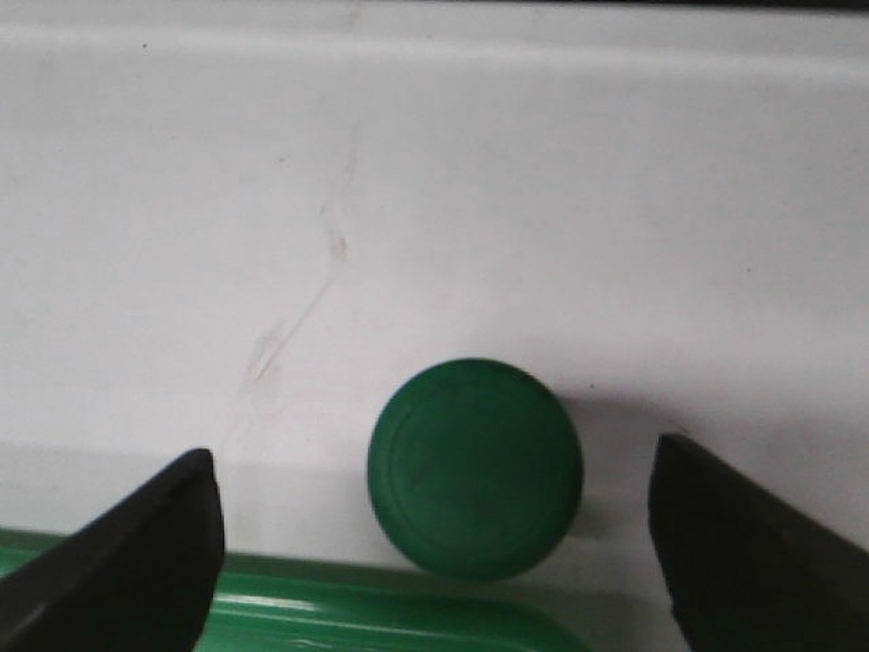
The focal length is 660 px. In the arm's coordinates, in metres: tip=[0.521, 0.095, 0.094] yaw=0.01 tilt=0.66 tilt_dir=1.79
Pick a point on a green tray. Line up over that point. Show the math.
Green tray: pixel (266, 610)
Going straight down, the gripper lands at: (443, 492)
Gap right in the picture ≈ -0.046 m
Gap up in the picture ≈ -0.024 m
Picture right, in the arm's axes = (cos(yaw), sin(yaw)) = (cos(0.01), sin(0.01)) = (1.000, 0.010)
Picture up, in the arm's axes = (-sin(yaw), cos(yaw)) = (-0.010, 1.000)
Move = gap right * picture right + gap up * picture up = -0.046 * (1.000, 0.010) + (-0.024) * (-0.010, 1.000) = (-0.046, -0.024) m
New position = tip + move = (0.521, 0.095) + (-0.046, -0.024) = (0.475, 0.071) m
Length of the move = sqrt((-0.046)^2 + (-0.024)^2) = 0.052 m
Lined up already (within 0.02 m)? 0.052 >= 0.02, so no
